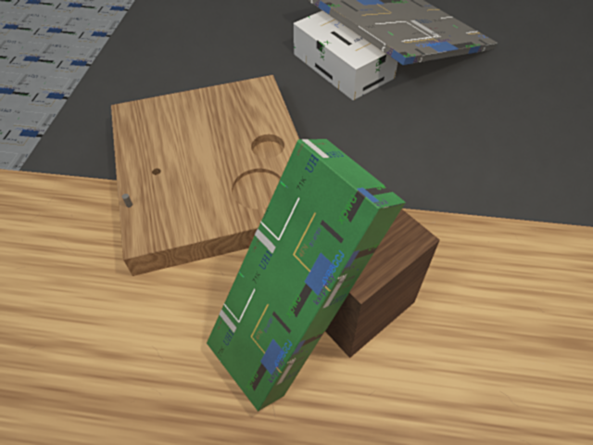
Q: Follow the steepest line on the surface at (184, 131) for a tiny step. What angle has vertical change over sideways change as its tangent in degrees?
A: around 0°
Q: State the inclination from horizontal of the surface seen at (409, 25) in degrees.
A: around 17°
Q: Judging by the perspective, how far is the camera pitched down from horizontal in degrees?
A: around 54°
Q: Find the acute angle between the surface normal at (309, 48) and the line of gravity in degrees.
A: around 90°
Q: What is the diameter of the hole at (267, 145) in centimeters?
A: around 3 centimetres
